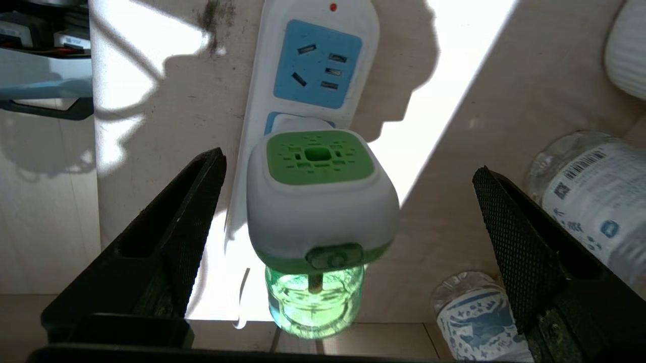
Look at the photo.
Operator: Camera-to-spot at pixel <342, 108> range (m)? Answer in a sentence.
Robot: In camera coordinates, the spot at pixel <342, 108> has a depth of 0.165 meters.
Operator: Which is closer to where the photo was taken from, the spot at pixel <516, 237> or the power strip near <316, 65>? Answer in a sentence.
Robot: Of the spot at pixel <516, 237> and the power strip near <316, 65>, the camera is closer to the spot at pixel <516, 237>.
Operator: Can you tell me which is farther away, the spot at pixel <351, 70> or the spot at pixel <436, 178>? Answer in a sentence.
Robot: Between the spot at pixel <351, 70> and the spot at pixel <436, 178>, the more distant from the lens is the spot at pixel <436, 178>.
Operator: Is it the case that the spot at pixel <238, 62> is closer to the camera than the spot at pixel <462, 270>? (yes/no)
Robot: Yes.
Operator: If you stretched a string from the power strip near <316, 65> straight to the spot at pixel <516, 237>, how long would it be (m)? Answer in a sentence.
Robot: The 3D distance between the power strip near <316, 65> and the spot at pixel <516, 237> comes to 0.108 meters.
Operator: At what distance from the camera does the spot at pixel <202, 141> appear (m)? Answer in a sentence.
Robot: From the viewpoint of this photo, the spot at pixel <202, 141> is 0.191 meters away.
